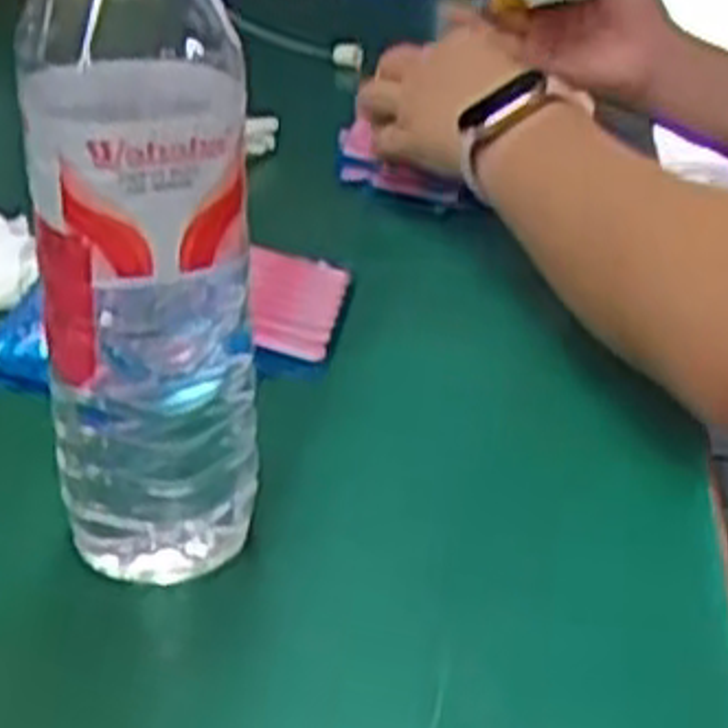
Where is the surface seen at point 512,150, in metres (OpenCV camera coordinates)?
(0.067, -0.096, 0.668)

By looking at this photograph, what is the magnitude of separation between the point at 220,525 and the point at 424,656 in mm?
90

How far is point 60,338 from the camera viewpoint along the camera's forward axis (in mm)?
438

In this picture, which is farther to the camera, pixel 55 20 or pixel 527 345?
pixel 527 345

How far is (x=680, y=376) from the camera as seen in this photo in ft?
1.80

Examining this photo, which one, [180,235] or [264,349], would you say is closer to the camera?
[180,235]

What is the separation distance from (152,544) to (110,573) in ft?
0.07

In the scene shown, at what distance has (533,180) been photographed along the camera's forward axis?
65.2 centimetres

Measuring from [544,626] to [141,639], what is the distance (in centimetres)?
17.2

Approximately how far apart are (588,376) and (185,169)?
0.23 meters

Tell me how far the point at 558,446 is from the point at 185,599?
17.9 cm

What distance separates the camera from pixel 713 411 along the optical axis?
0.56m

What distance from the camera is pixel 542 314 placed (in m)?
0.61

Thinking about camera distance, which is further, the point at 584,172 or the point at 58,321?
the point at 584,172

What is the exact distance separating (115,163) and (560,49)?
505 mm

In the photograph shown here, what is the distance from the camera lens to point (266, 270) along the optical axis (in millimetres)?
690

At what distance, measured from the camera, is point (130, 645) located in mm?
455

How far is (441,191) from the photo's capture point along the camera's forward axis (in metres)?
0.80

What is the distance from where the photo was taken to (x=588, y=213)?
24.47 inches

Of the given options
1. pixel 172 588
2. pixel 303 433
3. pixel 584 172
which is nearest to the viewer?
pixel 172 588

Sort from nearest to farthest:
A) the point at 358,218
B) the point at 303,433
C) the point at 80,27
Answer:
the point at 80,27 < the point at 303,433 < the point at 358,218

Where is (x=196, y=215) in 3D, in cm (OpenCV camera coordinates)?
(-4.8, -4.2, 41.7)

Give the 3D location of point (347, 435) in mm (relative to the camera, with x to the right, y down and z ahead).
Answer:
(-7, 29, 593)
